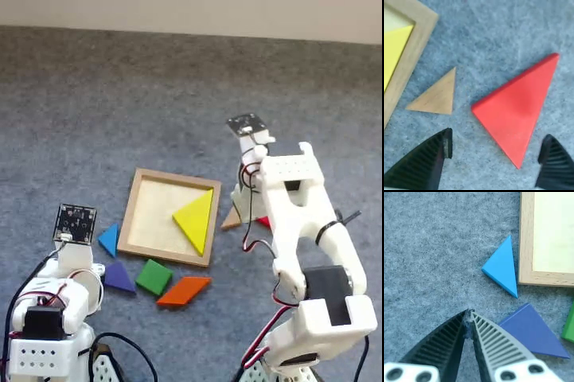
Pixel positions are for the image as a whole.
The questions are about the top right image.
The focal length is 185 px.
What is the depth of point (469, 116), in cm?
14.3
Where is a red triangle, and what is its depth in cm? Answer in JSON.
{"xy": [514, 111], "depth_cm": 13.2}
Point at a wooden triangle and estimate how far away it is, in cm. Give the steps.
Pixel: (437, 97)
Edges: (429, 87), (451, 113)
Size in the image = √((451 - 429)² + (113 - 87)²) = 34 px
Real size ≈ 2.6 cm
Depth = focal length · real size / size in the image = 185 · 2.6 / 34 = 14.1 cm
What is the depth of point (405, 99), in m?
0.139
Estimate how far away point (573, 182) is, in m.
0.079
